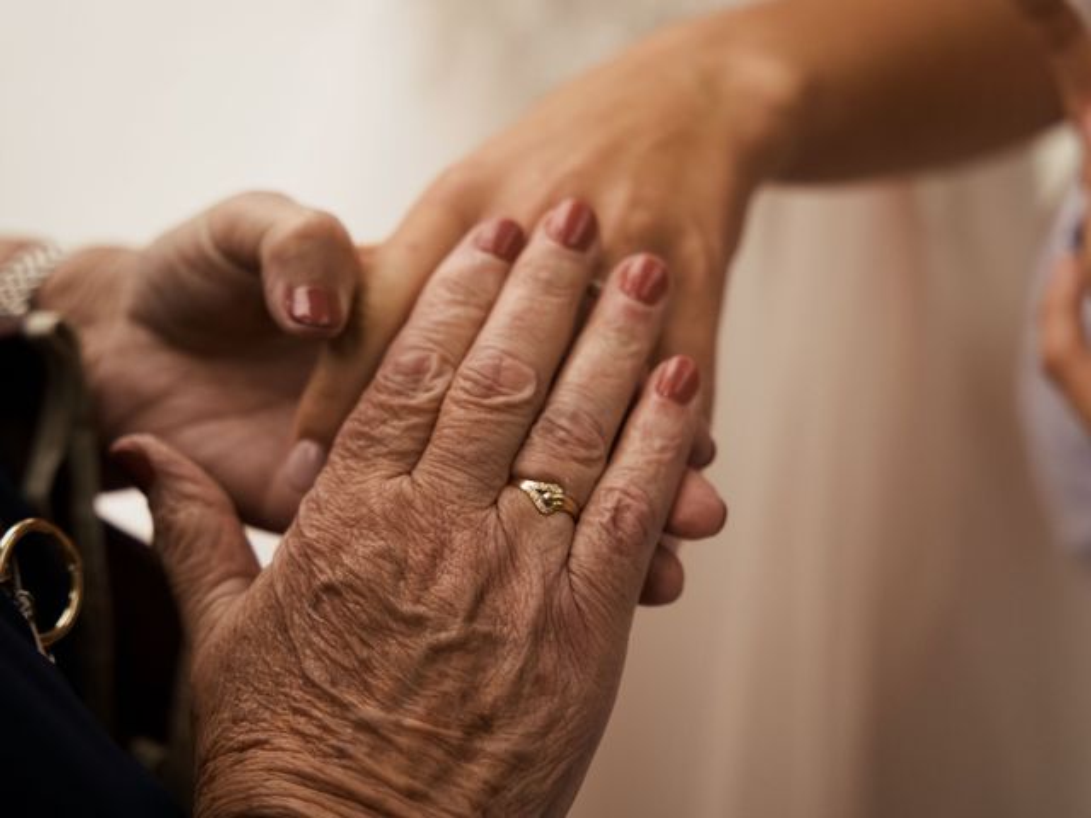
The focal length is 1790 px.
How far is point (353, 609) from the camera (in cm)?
43.3
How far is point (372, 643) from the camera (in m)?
0.431
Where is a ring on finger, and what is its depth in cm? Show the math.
Position in the image: (548, 498)
Edges: (512, 481), (578, 513)
Size in pixels = sqrt((578 - 512)^2 + (513 - 481)^2) = 73 px
True size ≈ 1.9 cm
Depth = focal length * true size / size in pixels = 1790 * 1.9 / 73 = 46.6 cm
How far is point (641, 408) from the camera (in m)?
0.480
